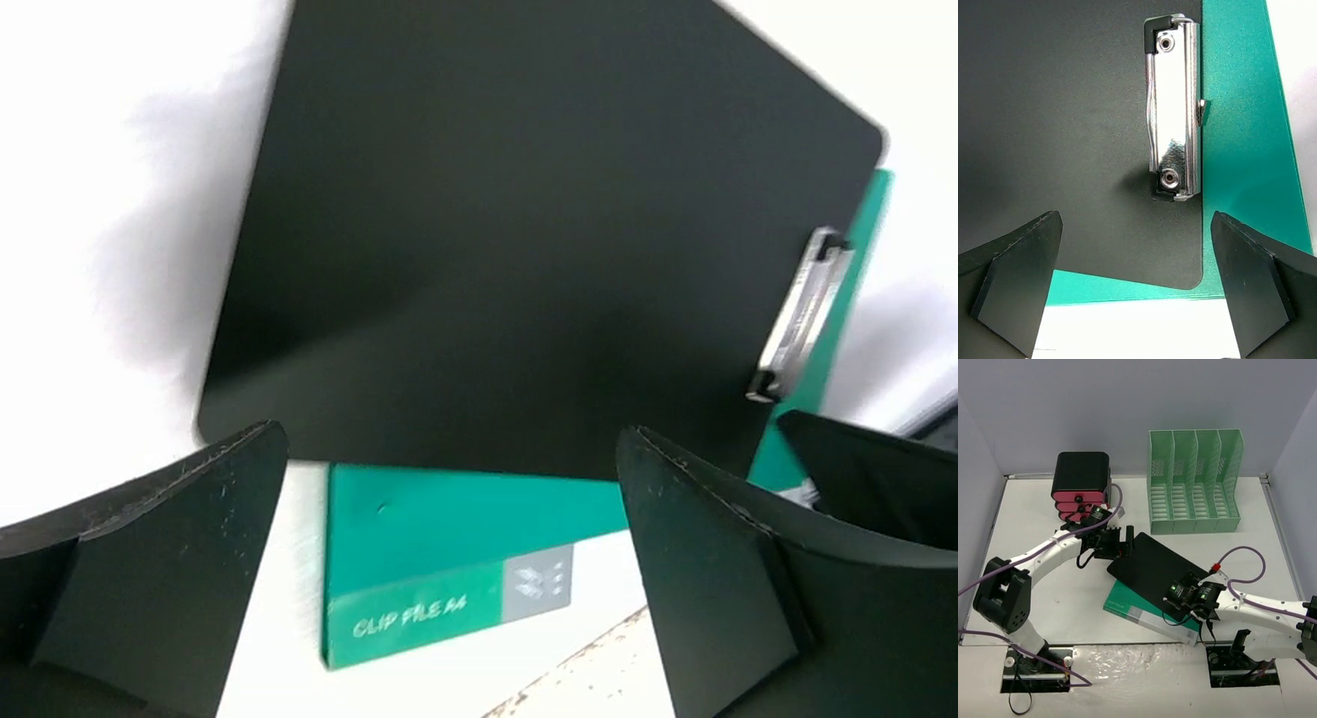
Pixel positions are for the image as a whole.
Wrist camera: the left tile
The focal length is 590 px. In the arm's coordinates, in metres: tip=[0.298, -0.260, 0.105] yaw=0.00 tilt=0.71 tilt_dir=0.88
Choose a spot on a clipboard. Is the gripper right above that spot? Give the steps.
Clipboard: at (540, 240)
Spot straight below the gripper: (352, 344)
Gap right in the image ~ 0.079 m
Gap up in the image ~ 0.033 m
Image right, in the arm's axes = (cos(yaw), sin(yaw)) = (cos(0.00), sin(0.00)) = (1.000, 0.000)
Image up, in the arm's axes = (-sin(yaw), cos(yaw)) = (0.000, 1.000)
Move = gap right * image right + gap up * image up = 0.079 * (1.000, 0.000) + 0.033 * (0.000, 1.000) = (0.079, 0.033) m
Target = tip + move = (0.298, -0.260) + (0.079, 0.033) = (0.377, -0.227) m
Length of the move = sqrt(0.079**2 + 0.033**2) = 0.086 m
Lined up (within 0.02 m)? 0.086 >= 0.02, so no
